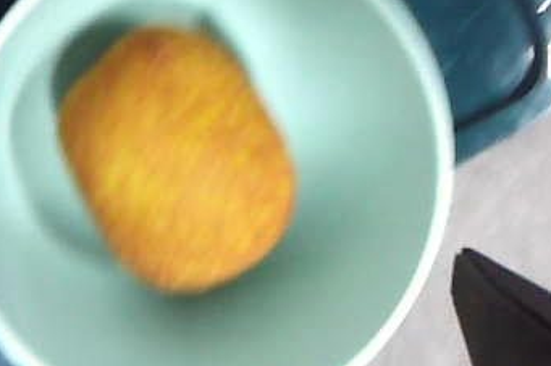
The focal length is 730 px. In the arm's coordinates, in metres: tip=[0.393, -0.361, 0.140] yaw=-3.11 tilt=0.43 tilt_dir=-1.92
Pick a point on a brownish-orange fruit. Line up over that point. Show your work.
Brownish-orange fruit: pixel (170, 141)
Spot straight below the gripper: (147, 224)
Gap right in the image ≈ 0.006 m
Gap up in the image ≈ 0.022 m
Image right, in the arm's axes = (cos(yaw), sin(yaw)) = (cos(-3.11), sin(-3.11)) = (-1.000, -0.032)
Image up, in the arm's axes = (-sin(yaw), cos(yaw)) = (0.032, -1.000)
Move = gap right × image right + gap up × image up = 0.006 × (-1.000, -0.032) + 0.022 × (0.032, -1.000) = (-0.005, -0.022) m
Goal = tip + move = (0.393, -0.361) + (-0.005, -0.022) = (0.388, -0.383) m
Length of the move = √((-0.005)² + (-0.022)²) = 0.023 m
Lined up to begin with (within 0.02 m)? 0.023 ≥ 0.02, so no
